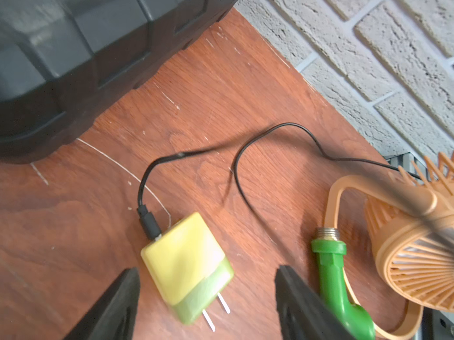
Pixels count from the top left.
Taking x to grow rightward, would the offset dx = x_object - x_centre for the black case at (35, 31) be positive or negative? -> Negative.
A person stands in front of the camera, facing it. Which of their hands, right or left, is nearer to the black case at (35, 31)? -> Right.
